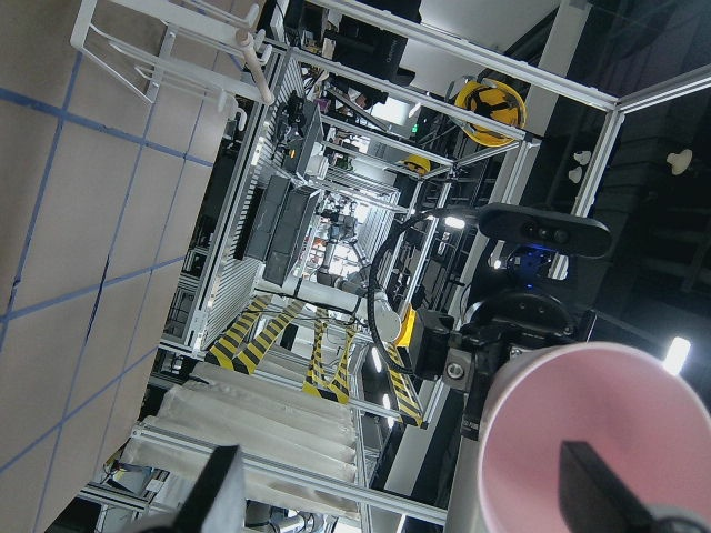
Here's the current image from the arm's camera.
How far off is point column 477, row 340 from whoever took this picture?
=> Approximately 284 mm.
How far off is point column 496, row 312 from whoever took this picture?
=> Approximately 326 mm.
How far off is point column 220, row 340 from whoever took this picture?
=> Approximately 2162 mm.
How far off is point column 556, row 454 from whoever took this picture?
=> Approximately 241 mm.
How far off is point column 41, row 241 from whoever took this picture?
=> Approximately 609 mm.
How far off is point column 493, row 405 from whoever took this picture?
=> Approximately 235 mm.
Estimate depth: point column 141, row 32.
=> 682 mm, roughly.
